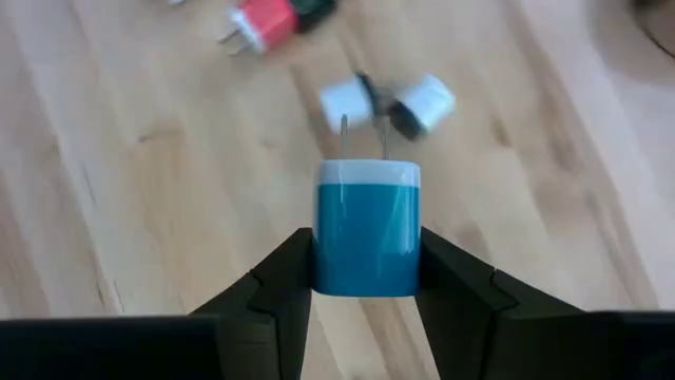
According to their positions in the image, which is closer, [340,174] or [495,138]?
[340,174]

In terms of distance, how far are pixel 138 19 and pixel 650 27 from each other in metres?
0.38

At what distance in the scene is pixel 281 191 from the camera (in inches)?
9.79

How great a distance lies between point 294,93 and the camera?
0.25 meters

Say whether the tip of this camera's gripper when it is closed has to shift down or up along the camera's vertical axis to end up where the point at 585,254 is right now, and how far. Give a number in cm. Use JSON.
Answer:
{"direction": "down", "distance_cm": 2.9}

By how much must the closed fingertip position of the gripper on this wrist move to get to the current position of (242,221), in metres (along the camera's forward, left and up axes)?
(0.139, 0.078, -0.004)

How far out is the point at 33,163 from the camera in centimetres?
24.9

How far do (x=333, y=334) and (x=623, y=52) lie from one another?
0.30 meters

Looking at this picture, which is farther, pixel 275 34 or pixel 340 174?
pixel 275 34

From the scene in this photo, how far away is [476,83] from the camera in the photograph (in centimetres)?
25.1

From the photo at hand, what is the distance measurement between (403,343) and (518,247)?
108 millimetres

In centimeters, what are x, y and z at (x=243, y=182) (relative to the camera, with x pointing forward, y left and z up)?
(24.9, 6.6, 0.5)

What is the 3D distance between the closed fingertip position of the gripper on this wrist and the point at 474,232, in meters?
0.17

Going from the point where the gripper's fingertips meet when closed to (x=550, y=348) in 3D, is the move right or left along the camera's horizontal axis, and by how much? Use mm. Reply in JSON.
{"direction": "right", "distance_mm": 18}

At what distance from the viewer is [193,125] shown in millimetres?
250

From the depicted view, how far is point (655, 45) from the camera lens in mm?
250

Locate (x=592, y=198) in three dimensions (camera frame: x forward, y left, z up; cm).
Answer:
(24.8, -18.8, -0.7)

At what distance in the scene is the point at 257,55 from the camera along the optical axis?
0.25m

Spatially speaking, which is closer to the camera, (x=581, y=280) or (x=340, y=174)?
(x=340, y=174)

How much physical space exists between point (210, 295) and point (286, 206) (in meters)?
0.08

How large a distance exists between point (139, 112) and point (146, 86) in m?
0.02

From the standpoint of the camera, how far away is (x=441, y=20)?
0.826 ft

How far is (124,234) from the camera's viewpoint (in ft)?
0.81

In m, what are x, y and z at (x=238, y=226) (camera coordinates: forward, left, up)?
(0.248, 0.069, -0.027)

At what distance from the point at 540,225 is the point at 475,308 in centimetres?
22.1
